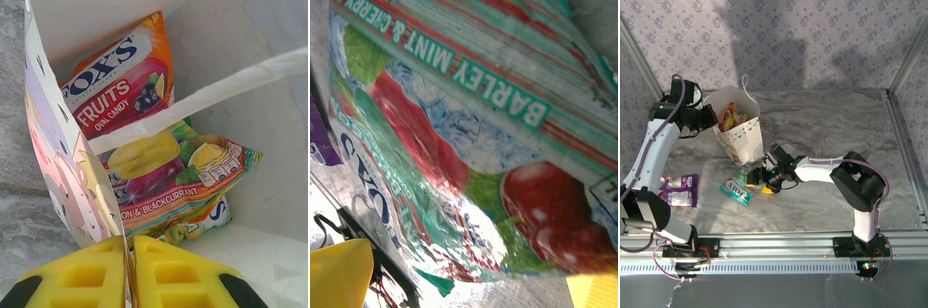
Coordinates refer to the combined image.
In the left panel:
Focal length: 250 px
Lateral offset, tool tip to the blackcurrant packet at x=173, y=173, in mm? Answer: right: 30
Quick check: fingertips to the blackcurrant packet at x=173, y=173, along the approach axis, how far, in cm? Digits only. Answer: 7.7
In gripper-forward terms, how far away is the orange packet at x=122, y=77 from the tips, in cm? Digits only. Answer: 10.0
